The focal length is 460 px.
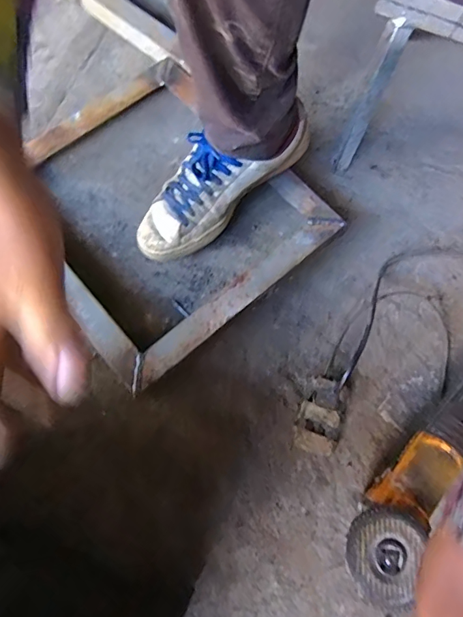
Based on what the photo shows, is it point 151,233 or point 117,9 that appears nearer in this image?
point 151,233

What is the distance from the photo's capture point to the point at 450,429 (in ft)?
1.739

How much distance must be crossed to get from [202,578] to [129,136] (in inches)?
24.61

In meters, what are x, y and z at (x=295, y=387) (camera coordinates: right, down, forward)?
(0.083, 0.102, 0.595)

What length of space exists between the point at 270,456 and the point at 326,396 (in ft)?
0.335

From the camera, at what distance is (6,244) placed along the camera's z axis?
0.195m

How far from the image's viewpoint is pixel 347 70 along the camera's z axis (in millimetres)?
773

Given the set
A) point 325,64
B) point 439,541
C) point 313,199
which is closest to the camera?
point 439,541

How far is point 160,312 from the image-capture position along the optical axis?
24.73 inches

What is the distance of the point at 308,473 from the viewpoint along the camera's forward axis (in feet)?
1.853

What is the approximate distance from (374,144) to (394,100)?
80 millimetres

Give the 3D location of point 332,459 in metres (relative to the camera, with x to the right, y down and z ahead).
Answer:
(0.126, 0.187, 0.568)

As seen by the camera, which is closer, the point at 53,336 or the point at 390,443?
the point at 53,336

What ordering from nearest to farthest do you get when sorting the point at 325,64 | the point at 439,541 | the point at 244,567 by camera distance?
1. the point at 439,541
2. the point at 244,567
3. the point at 325,64

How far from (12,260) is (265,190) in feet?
1.771

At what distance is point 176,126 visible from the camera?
74.1 centimetres

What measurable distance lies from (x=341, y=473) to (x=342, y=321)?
0.195 m

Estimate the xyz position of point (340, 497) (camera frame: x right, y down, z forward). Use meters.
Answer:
(0.132, 0.229, 0.556)

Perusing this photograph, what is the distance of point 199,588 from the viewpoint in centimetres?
52.3

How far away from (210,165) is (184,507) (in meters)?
0.413

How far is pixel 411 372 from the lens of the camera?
610 mm

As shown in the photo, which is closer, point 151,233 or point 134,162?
point 151,233

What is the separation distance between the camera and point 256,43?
0.391 meters
